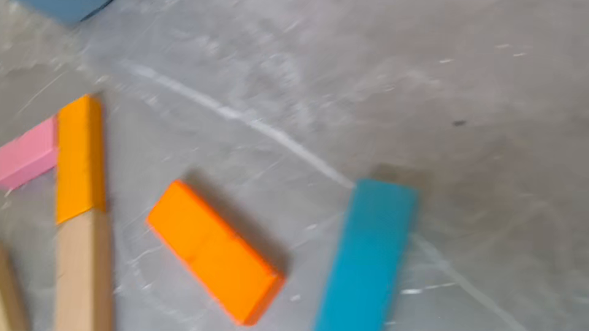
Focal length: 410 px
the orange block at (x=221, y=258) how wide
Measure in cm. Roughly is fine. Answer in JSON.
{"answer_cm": 3}
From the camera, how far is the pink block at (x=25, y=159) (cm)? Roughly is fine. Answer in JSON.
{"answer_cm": 30}
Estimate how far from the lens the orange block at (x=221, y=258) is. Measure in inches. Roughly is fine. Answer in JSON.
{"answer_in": 8}
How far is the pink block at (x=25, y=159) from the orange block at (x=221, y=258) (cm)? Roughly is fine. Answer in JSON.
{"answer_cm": 19}
